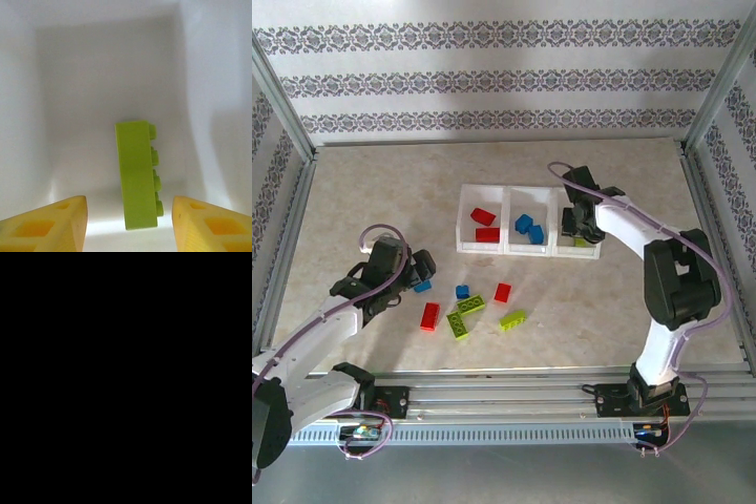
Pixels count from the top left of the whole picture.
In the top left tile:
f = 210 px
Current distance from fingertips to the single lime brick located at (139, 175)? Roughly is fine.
0.03 m
